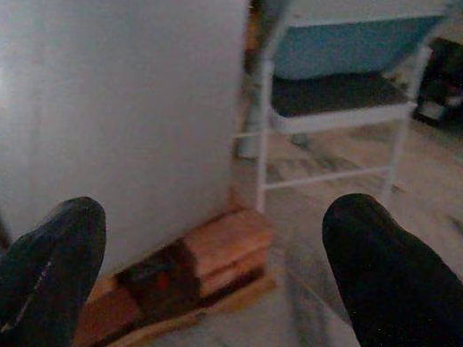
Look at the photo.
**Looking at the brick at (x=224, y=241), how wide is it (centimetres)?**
9.6

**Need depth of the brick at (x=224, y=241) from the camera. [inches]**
31.5

